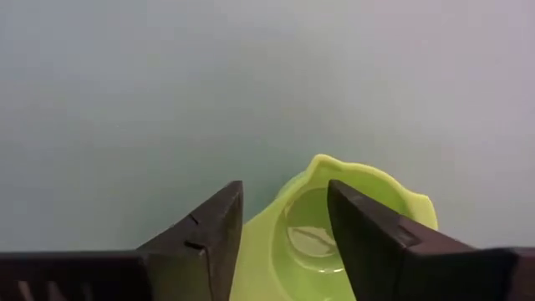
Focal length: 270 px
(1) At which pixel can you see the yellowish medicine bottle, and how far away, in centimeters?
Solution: I can't see the yellowish medicine bottle here.
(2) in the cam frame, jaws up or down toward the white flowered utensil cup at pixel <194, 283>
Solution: This photo doesn't show any white flowered utensil cup.
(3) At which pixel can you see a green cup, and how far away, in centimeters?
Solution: <306, 213>, 13.7cm
